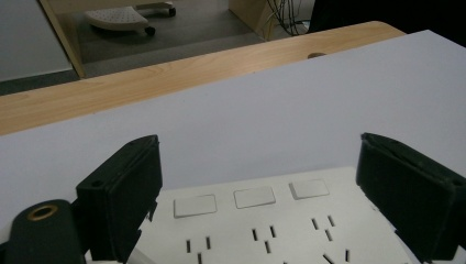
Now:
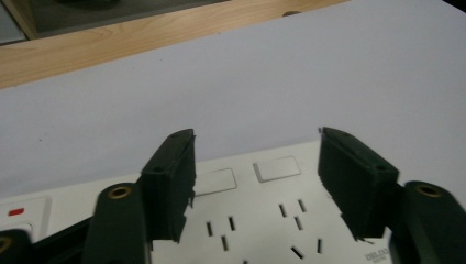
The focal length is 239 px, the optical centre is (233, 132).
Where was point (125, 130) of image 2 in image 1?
[179, 152]
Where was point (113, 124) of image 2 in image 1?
[169, 147]
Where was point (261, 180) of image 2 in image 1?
[295, 198]
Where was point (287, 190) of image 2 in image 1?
[318, 207]
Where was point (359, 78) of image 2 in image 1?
[380, 114]
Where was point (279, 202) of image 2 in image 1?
[312, 217]
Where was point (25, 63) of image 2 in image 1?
[96, 94]
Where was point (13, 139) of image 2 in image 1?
[93, 155]
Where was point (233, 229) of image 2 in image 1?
[274, 236]
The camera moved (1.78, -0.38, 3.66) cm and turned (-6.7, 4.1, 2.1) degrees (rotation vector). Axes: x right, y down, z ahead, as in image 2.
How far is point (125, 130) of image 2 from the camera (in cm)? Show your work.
Match in image 1: (179, 152)
Lens distortion: small
Without the rotation = (179, 152) rotated by (6.7, -4.1, -2.1) degrees = (161, 126)
Parallax in x = 161 - 125 = 36 px
Pixels from centre = 161 - 233 = -72 px
Depth = (focal length * move right - pixels from centre * move ahead) / parallax = (239 * 1.78 - (-72) * 3.66) / 36 = (425.42 - (-263.52)) / 36 = 688.94 / 36 = 19.1 cm
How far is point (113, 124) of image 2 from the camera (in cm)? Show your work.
Match in image 1: (169, 147)
Lens distortion: small
Without the rotation = (169, 147) rotated by (6.7, -4.1, -2.1) degrees = (150, 122)
Parallax in x = 150 - 113 = 37 px
Pixels from centre = 150 - 233 = -83 px
Depth = (focal length * move right - pixels from centre * move ahead) / parallax = (239 * 1.78 - (-83) * 3.66) / 37 = (425.42 - (-303.78)) / 37 = 729.2 / 37 = 19.7 cm
